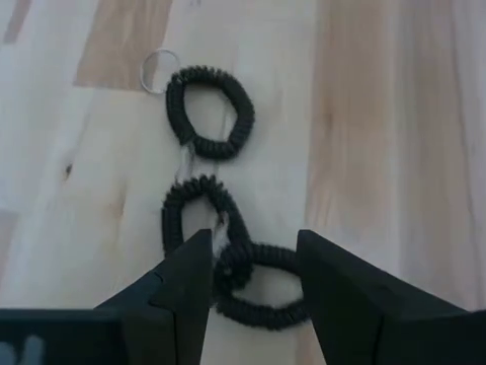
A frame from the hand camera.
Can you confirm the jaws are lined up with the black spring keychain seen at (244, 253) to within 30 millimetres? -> yep
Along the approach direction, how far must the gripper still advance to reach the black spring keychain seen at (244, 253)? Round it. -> 2 centimetres
